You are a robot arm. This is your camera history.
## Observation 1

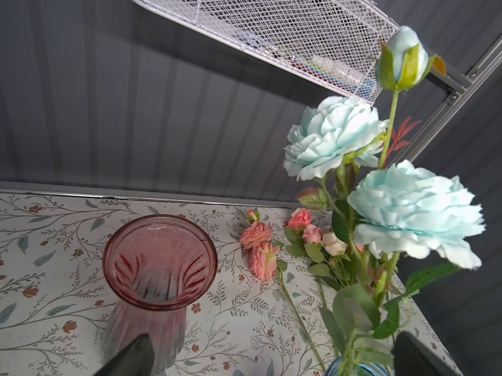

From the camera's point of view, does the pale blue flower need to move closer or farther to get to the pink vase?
farther
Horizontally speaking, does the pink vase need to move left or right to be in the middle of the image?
right
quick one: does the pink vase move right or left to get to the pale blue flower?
right
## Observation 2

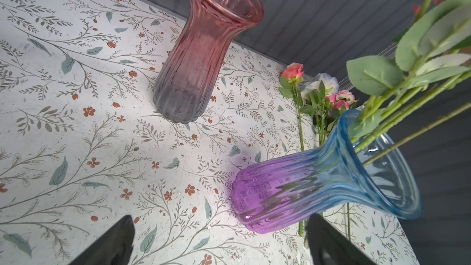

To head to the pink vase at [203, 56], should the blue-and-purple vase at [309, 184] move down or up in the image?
up
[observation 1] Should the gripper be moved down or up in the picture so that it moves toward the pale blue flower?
up
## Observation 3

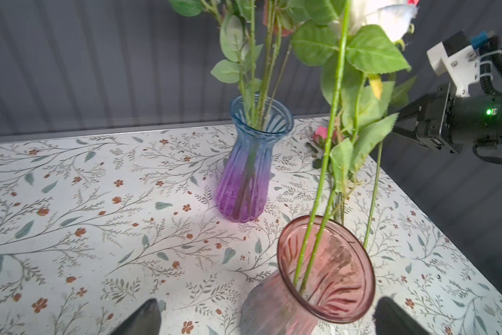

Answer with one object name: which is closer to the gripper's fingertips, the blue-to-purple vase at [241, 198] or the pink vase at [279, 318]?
the pink vase
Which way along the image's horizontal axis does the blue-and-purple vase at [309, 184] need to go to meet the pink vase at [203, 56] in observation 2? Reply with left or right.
left
